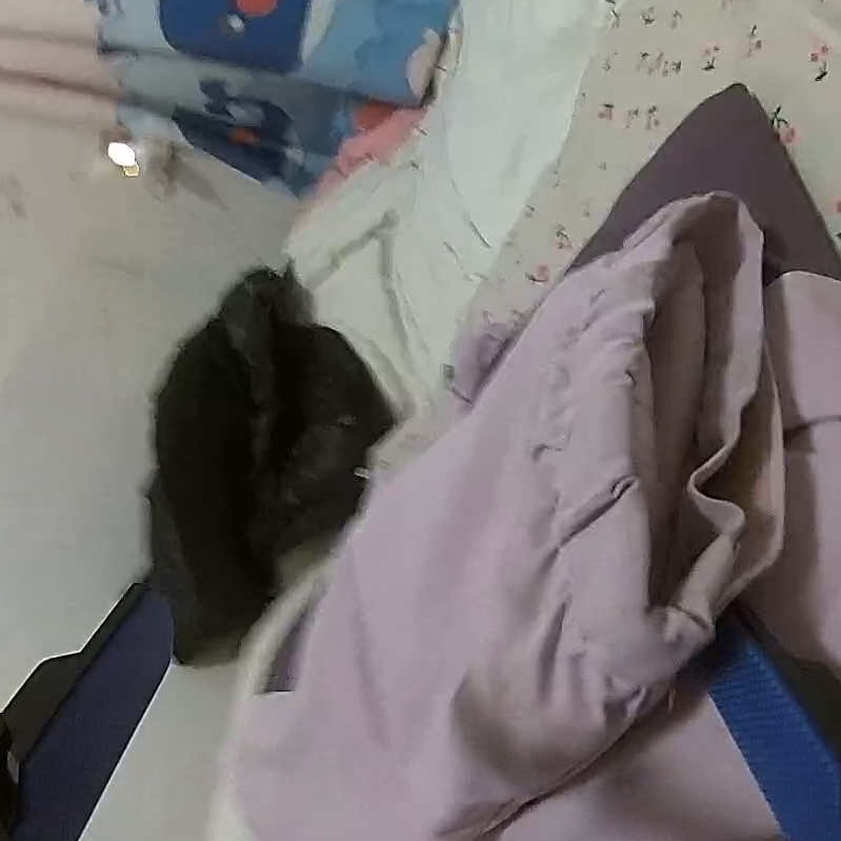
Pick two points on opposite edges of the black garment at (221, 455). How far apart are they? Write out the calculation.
True size: about 26.5 cm
Endpoints: (156, 400), (319, 537)
Apparent size = sqrt((319 - 156)^2 + (537 - 400)^2) = 213 px
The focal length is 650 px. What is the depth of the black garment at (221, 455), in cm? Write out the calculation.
Depth = focal length * true size / apparent size = 650 * 26.5 / 213 = 80.9 cm
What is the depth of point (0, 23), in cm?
73.3
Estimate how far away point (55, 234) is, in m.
1.23
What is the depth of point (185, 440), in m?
0.73
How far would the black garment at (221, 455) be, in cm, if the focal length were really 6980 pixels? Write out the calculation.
Depth = focal length * true size / apparent size = 6980 * 26.5 / 213 = 868.4 cm
